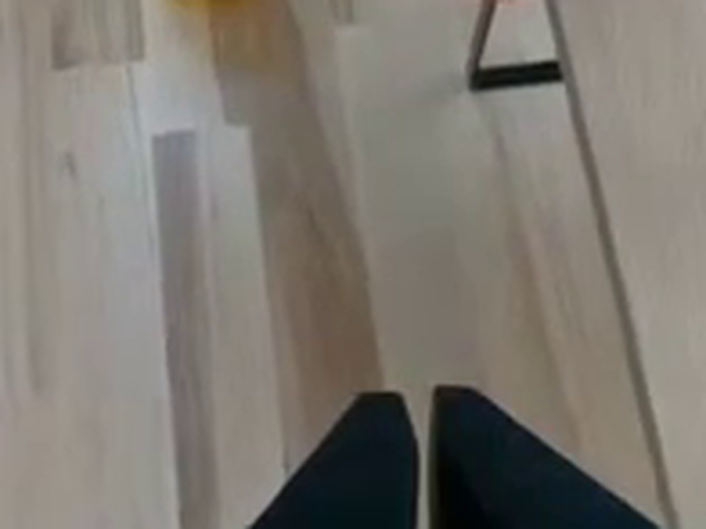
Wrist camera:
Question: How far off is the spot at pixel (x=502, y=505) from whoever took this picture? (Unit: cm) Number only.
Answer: 8.0

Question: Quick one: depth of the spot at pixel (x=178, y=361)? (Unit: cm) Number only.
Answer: 48.7

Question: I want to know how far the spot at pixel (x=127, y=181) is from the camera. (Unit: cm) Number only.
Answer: 51.6

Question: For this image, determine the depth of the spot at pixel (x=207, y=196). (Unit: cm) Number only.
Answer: 51.5

